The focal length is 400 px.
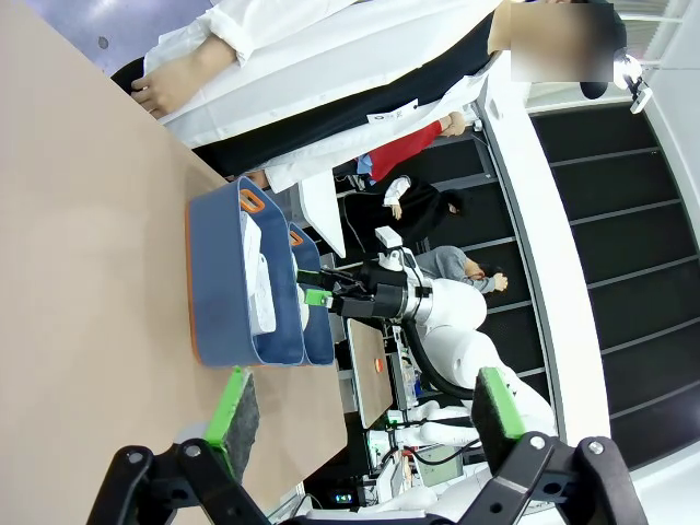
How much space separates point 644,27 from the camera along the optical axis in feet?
9.242

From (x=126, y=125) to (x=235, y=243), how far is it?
8.67 inches

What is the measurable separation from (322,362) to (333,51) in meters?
0.582

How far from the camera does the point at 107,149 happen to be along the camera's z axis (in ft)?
1.301

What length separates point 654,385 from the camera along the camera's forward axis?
3129 millimetres

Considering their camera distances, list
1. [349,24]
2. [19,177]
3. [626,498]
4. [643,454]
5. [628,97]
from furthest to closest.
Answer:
[628,97] → [643,454] → [349,24] → [19,177] → [626,498]

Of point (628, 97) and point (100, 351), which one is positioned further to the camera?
point (628, 97)

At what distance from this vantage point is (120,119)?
1.394ft

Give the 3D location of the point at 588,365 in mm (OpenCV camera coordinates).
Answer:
(2326, 946, 3294)

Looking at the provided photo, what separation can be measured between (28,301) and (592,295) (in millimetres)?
4205

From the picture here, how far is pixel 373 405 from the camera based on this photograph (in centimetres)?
201.7

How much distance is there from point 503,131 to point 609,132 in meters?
1.373

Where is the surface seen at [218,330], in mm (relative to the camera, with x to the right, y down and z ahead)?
(-171, 81, 494)

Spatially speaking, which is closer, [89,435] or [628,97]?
[89,435]

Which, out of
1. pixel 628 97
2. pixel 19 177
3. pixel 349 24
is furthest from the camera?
pixel 628 97

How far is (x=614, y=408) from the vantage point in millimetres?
3194

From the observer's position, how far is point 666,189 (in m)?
3.461

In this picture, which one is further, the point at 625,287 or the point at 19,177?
the point at 625,287

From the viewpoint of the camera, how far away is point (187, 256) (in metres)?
0.539

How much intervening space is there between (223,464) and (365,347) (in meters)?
2.079

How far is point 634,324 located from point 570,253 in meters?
1.047

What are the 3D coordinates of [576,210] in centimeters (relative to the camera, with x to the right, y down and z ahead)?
(238.1, -60.7, 366.3)

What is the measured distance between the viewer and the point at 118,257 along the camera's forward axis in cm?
39.4
